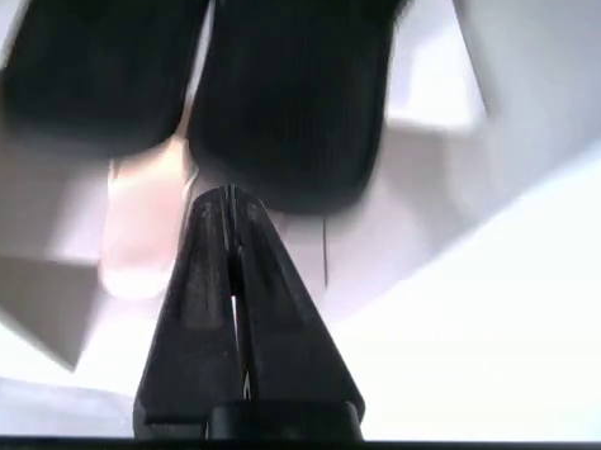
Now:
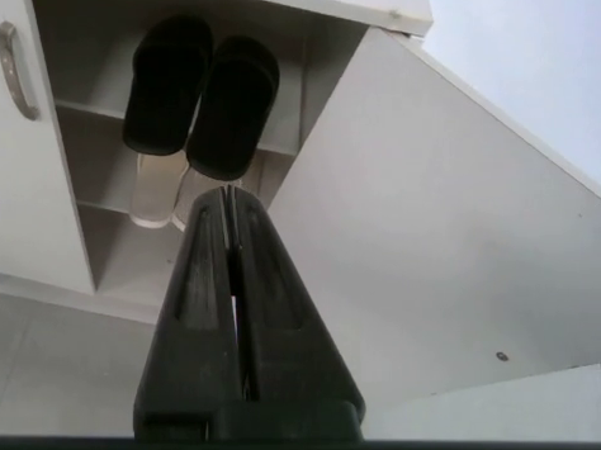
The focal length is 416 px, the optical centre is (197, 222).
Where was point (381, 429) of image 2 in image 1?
out of view
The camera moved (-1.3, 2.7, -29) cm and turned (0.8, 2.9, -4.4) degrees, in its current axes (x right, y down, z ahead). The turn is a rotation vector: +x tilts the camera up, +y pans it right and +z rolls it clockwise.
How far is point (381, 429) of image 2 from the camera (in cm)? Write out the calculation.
In image 1: out of view, so can't triangulate
Estimated depth ≈ 84.5 cm
